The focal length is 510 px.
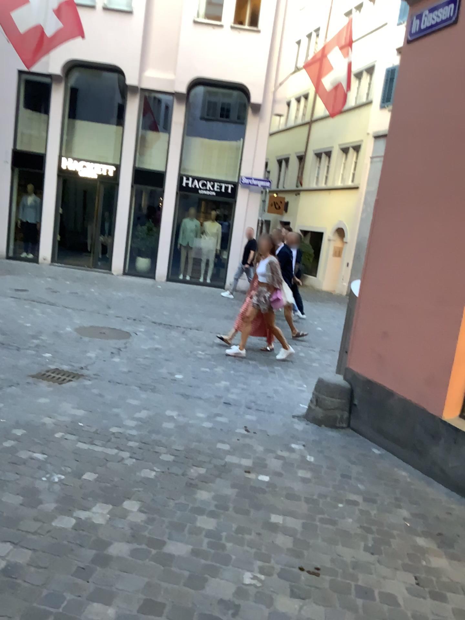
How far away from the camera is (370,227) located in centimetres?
438

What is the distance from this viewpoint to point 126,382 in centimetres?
482

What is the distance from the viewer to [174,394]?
468 cm

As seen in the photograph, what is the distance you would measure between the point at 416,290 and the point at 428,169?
2.94 feet

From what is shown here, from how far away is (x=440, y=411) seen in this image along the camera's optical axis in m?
3.47

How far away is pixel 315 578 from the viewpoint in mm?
2199

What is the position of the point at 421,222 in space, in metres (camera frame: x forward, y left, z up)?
(3.82, -1.41, 0.60)

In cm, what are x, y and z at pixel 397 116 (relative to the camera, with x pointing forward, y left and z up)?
(414, -133, 150)

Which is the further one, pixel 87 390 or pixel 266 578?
pixel 87 390

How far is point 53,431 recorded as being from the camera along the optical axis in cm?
342

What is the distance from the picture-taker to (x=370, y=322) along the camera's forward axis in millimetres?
4336

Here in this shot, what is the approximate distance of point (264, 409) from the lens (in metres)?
4.63

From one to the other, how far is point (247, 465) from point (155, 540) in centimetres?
111

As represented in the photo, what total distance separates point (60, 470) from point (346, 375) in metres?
2.62

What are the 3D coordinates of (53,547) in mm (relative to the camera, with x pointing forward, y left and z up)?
(2146, 744, -1019)

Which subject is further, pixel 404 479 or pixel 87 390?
pixel 87 390

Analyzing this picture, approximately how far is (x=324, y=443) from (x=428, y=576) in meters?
1.68

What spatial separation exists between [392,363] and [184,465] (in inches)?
72.5

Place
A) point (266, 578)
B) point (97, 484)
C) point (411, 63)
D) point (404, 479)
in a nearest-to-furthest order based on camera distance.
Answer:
point (266, 578), point (97, 484), point (404, 479), point (411, 63)

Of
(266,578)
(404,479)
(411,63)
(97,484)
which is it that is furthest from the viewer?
(411,63)

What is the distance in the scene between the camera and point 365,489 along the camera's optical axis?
323 cm

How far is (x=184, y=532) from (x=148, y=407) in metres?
1.90
